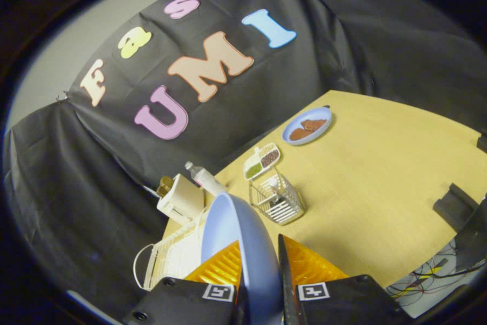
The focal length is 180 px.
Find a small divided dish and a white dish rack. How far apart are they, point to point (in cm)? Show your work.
Small divided dish: pixel (261, 161), depth ≈ 66.0 cm
White dish rack: pixel (171, 255), depth ≈ 52.4 cm
Difference in the image plane ≈ 53.6 cm
Depth difference = 66.0 − 52.4 = 13.6 cm
Straight-line distance = √(difference in the image plane² + depth difference²) = √(53.6² + 13.6²) = 55.3 cm
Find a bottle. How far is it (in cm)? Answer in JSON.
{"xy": [204, 177], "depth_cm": 61.0}
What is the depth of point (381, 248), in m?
0.22
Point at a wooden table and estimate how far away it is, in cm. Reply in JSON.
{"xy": [384, 182], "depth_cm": 31.2}
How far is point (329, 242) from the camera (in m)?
0.29
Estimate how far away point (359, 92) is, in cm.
77.6
